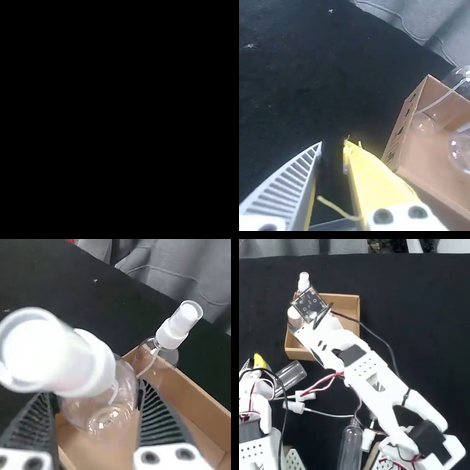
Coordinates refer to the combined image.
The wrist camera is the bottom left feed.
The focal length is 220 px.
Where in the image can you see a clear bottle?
(102, 407)

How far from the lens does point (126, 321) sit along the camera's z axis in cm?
36.6

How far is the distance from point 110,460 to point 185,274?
1.605 ft

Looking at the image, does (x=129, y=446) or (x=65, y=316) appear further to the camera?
(x=65, y=316)

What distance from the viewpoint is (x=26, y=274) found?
1.311 feet

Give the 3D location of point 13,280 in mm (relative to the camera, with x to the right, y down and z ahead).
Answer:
(-182, -133, 386)

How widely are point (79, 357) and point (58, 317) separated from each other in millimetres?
297

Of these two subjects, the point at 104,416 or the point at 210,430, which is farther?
the point at 210,430

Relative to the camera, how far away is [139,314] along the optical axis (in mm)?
381

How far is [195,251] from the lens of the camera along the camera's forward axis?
0.507 metres

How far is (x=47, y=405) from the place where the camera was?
3.89 inches

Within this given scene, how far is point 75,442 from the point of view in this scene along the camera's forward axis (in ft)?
0.777

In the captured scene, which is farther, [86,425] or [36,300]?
[36,300]

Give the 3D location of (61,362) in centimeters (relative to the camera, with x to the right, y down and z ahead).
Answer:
(-1.6, 0.2, 6.3)

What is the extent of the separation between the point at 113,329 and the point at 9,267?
0.772 feet

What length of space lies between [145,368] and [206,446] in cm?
12.6

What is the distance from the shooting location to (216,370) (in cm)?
32.6

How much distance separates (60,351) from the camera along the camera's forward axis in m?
0.063
